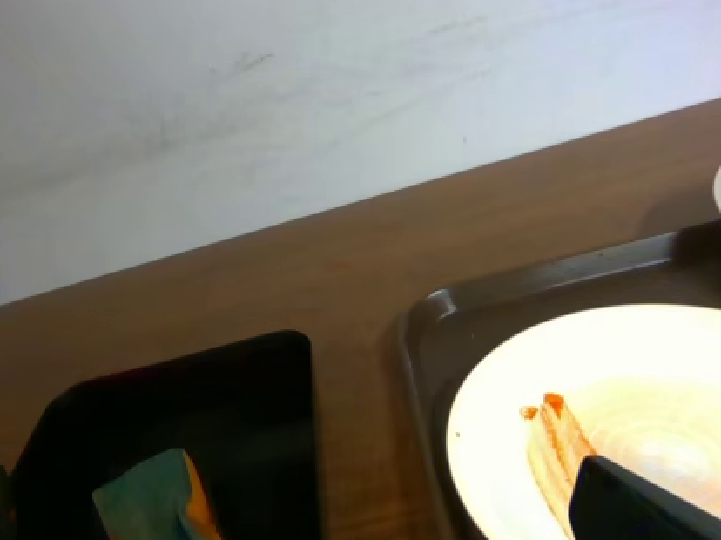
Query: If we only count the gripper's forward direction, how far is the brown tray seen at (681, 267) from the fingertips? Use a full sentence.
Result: The gripper's remaining advance to be level with the brown tray seen at (681, 267) is 10.5 inches.
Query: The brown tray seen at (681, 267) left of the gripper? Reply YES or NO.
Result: NO.
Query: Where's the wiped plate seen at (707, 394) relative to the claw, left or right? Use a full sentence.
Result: To reach the wiped plate seen at (707, 394), the hand has to go right.
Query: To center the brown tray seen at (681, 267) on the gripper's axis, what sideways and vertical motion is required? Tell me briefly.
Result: Shift 9.9 inches to the right and 2.9 inches down.
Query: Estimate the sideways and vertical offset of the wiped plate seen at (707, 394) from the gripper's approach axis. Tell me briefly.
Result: Move 8.1 inches to the right and 3.8 inches down.
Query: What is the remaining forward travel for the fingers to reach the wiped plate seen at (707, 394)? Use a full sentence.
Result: Counting only the direction the gripper points, the wiped plate seen at (707, 394) is ahead of the jaw tips by 6.3 inches.
